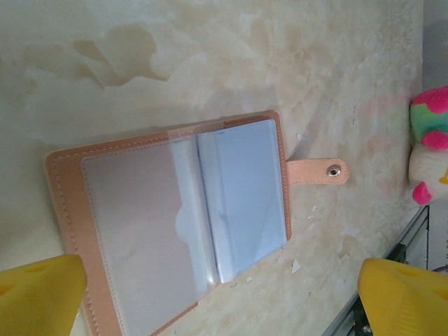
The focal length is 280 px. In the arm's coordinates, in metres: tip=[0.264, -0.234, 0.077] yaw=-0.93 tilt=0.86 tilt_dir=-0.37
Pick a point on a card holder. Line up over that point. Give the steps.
Card holder: at (176, 224)
Going straight down, the gripper lands at: (141, 237)
Error right in the picture ≈ 0.019 m
Error up in the picture ≈ 0.003 m
Picture right, in the arm's axes = (cos(yaw), sin(yaw)) = (cos(-0.93), sin(-0.93)) = (0.598, -0.802)
Picture up, in the arm's axes = (-sin(yaw), cos(yaw)) = (0.802, 0.598)
Move = error right · picture right + error up · picture up = 0.019 · (0.598, -0.802) + 0.003 · (0.802, 0.598) = (0.014, -0.013) m
Goal = tip + move = (0.264, -0.234) + (0.014, -0.013) = (0.278, -0.247) m
Distance to move = √(0.014² + (-0.013)²) = 0.019 m
Lined up before the move (within 0.02 m)? 0.019 < 0.02, so yes
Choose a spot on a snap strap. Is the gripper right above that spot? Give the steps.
Snap strap: at (318, 171)
Going straight down, the gripper lands at: (141, 237)
Error right in the picture ≈ 0.149 m
Error up in the picture ≈ 0.027 m
Picture right, in the arm's axes = (cos(yaw), sin(yaw)) = (cos(-0.93), sin(-0.93)) = (0.598, -0.802)
Picture up, in the arm's axes = (-sin(yaw), cos(yaw)) = (0.802, 0.598)
Move = error right · picture right + error up · picture up = 0.149 · (0.598, -0.802) + 0.027 · (0.802, 0.598) = (0.111, -0.103) m
Goal = tip + move = (0.264, -0.234) + (0.111, -0.103) = (0.375, -0.337) m
Distance to move = √(0.111² + (-0.103)²) = 0.151 m
Lined up (within 0.02 m)? 0.151 ≥ 0.02, so no
